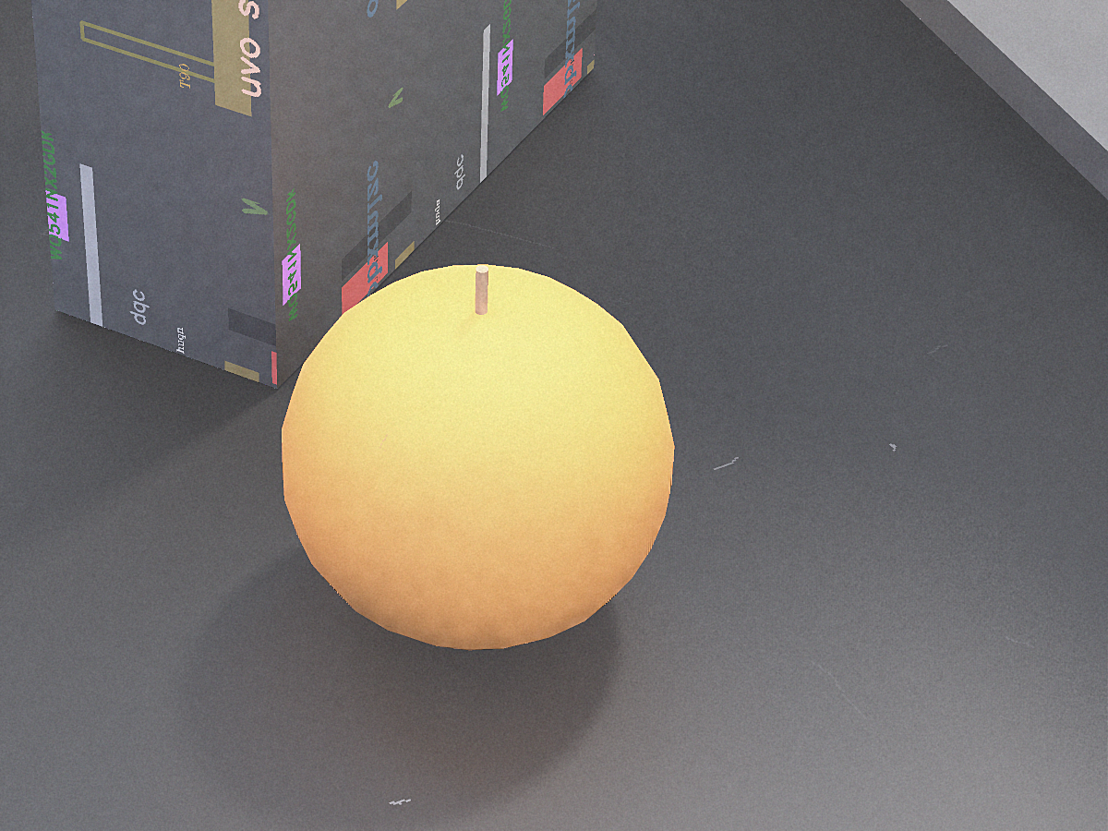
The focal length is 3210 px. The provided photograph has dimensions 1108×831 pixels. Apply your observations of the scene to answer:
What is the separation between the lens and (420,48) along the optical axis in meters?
0.742

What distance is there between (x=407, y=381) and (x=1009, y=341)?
0.190 meters

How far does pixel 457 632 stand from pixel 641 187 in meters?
0.197

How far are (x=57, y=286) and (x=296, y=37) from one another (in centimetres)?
10.0

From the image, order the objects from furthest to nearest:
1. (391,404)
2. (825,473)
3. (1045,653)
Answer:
(825,473) > (1045,653) > (391,404)

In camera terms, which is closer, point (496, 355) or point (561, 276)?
point (496, 355)

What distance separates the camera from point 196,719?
2.115 ft

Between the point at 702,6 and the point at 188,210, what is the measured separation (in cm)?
21.0

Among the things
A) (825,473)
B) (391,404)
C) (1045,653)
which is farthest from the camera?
(825,473)

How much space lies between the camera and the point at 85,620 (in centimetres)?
66.7

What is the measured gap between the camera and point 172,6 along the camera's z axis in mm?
680

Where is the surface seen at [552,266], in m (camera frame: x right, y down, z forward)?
(0.000, -0.036, 0.772)

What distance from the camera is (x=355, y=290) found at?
2.463ft

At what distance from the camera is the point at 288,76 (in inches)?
27.00

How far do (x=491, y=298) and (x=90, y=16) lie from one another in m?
0.122

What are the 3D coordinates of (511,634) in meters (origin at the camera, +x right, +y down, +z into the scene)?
(-0.008, 0.044, 0.638)

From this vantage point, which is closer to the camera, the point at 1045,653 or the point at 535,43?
the point at 1045,653

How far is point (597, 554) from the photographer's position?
0.630 m

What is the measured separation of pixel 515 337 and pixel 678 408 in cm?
11.0

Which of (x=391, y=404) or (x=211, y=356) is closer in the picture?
(x=391, y=404)

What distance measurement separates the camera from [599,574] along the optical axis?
634 millimetres

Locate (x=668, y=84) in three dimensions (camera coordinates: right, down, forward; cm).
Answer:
(3.0, -8.7, 83.9)

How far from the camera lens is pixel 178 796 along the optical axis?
0.627 m
